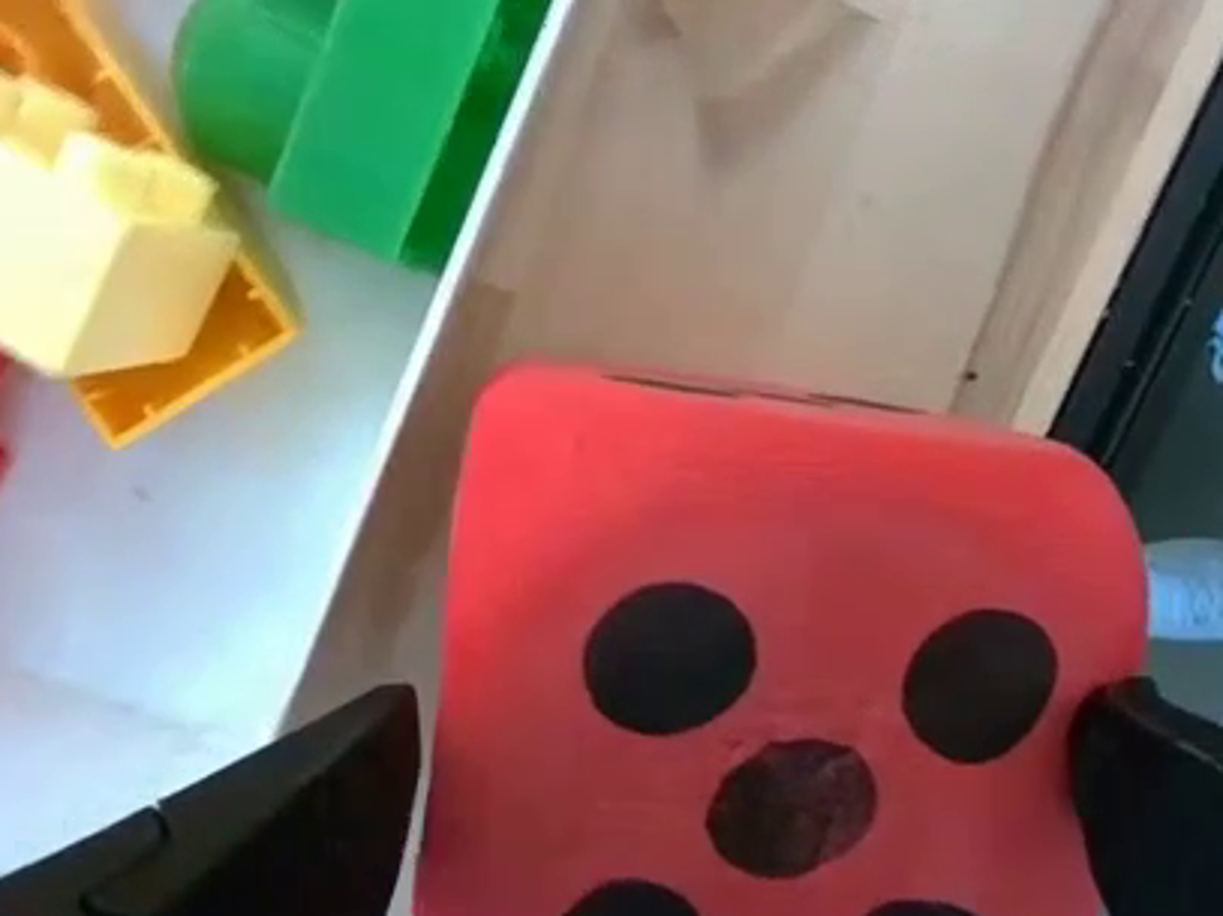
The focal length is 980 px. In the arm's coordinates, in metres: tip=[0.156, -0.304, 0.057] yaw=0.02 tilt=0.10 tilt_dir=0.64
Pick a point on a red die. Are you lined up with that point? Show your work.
Red die: pixel (785, 722)
Spot straight below the gripper: (738, 718)
Gap right in the image ≈ 0.004 m
Gap up in the image ≈ 0.003 m
Image right, in the arm's axes = (cos(yaw), sin(yaw)) = (cos(0.02), sin(0.02)) = (1.000, 0.020)
Image up, in the arm's axes = (-sin(yaw), cos(yaw)) = (-0.020, 1.000)
Move = gap right × image right + gap up × image up = 0.004 × (1.000, 0.020) + 0.003 × (-0.020, 1.000) = (0.004, 0.003) m
Target = tip + move = (0.156, -0.304) + (0.004, 0.003) = (0.160, -0.301) m
Distance to move = √(0.004² + 0.003²) = 0.005 m
Lined up (within 0.02 m)? 0.005 < 0.02, so yes
